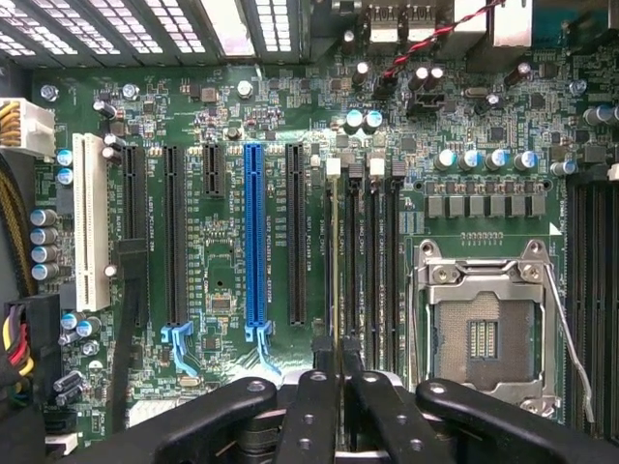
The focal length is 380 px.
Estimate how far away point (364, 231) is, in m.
0.19
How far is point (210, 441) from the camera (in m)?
0.09
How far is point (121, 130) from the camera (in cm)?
19.2
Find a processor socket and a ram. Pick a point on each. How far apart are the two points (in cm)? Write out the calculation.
Processor socket: pixel (481, 334), depth ≈ 19.4 cm
Ram: pixel (335, 261), depth ≈ 18.7 cm
Gap in the image plane ≈ 8.5 cm
Depth gap = 19.4 − 18.7 = 0.7 cm
Straight-line distance = √(gap in the image plane² + depth gap²) = √(8.5² + 0.7²) = 8.5 cm
